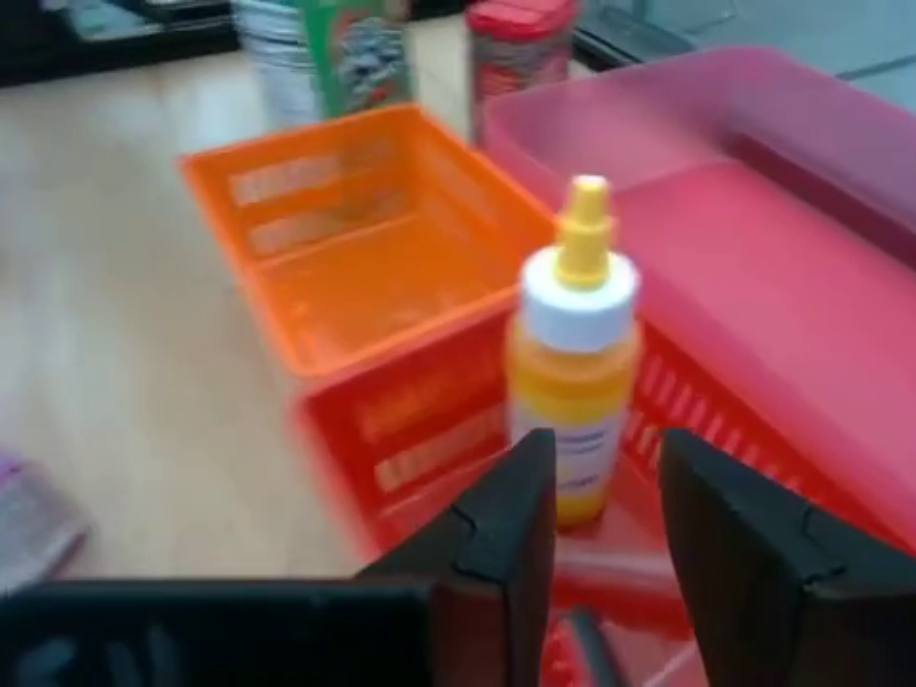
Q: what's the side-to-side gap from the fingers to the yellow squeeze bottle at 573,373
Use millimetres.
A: Roughly 4 millimetres left for the yellow squeeze bottle at 573,373.
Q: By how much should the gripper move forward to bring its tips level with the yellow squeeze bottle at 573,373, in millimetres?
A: Still 41 millimetres.
